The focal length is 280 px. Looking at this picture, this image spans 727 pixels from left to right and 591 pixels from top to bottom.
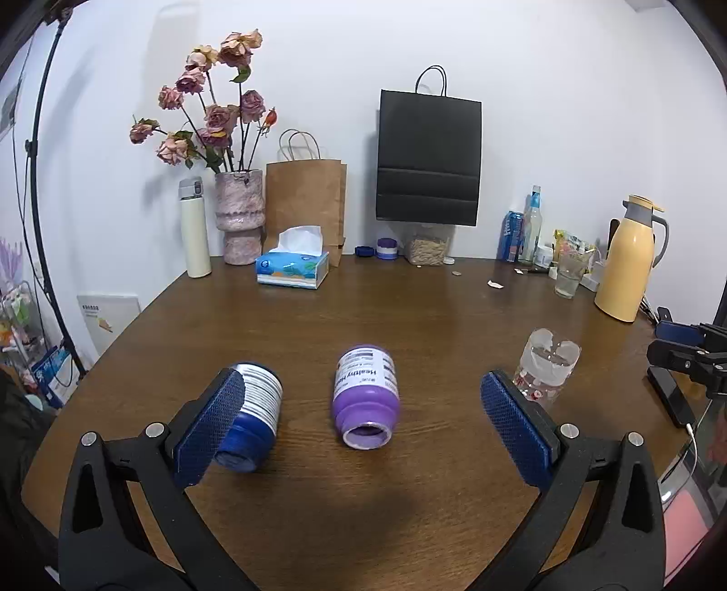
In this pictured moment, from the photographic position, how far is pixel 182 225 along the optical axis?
20.99 inches

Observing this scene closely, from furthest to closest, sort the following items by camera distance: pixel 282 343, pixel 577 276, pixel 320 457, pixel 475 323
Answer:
pixel 577 276 → pixel 475 323 → pixel 282 343 → pixel 320 457

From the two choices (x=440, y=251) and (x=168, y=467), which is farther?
(x=440, y=251)

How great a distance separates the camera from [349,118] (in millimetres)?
632

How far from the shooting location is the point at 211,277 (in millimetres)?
585

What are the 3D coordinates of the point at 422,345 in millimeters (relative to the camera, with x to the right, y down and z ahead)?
(89, 81, 400)

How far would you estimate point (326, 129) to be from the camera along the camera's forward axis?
64.0 cm

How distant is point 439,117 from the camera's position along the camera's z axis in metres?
0.55

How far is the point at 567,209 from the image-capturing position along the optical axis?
0.78 metres

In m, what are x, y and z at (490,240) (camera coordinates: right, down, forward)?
(0.410, -0.160, 0.820)

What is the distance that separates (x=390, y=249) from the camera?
756 millimetres

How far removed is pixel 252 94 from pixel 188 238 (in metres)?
0.35

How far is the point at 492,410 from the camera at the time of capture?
95 millimetres

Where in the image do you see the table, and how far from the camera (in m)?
[409,309], 0.504 m

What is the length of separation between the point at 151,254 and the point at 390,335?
807 mm

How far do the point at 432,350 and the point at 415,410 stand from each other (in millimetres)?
121

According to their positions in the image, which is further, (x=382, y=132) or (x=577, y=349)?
(x=382, y=132)

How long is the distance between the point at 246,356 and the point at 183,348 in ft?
0.35
